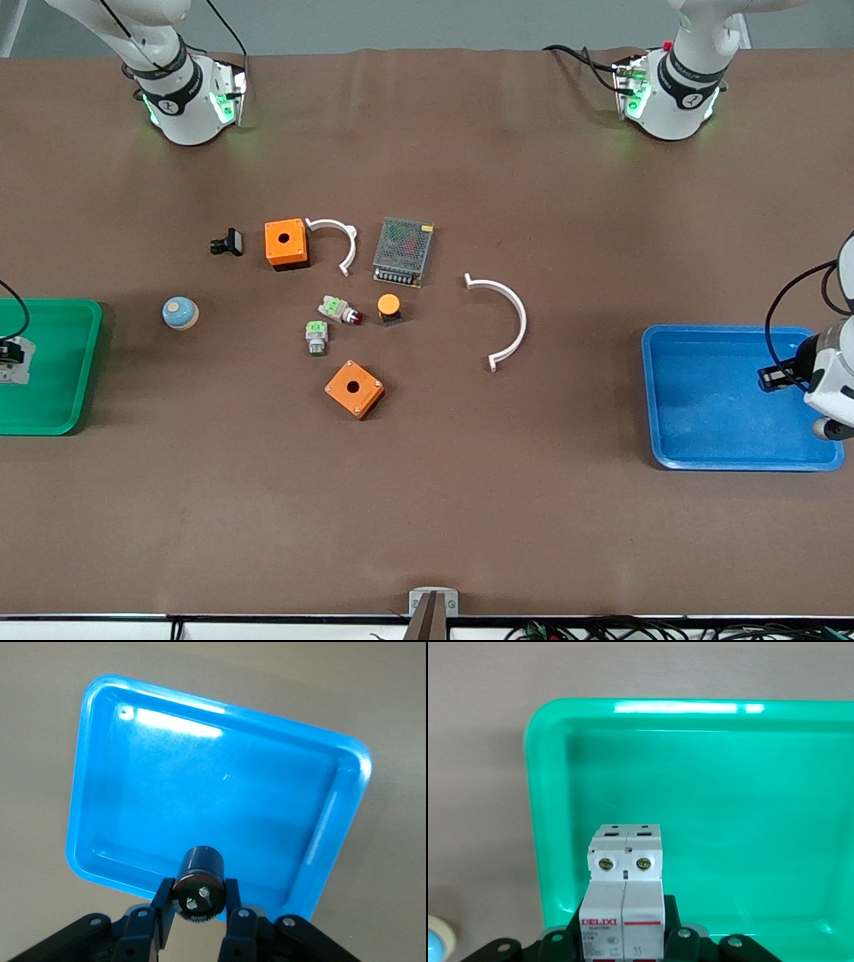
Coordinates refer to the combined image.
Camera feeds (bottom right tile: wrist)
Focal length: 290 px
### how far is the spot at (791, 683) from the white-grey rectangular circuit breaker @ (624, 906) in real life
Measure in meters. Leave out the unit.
0.231

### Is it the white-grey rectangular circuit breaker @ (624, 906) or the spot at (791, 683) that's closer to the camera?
white-grey rectangular circuit breaker @ (624, 906)

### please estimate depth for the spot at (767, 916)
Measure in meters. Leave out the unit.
0.304

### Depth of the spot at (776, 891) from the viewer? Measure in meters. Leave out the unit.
0.296

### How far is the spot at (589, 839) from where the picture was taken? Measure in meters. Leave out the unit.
0.279

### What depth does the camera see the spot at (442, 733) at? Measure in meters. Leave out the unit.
0.253

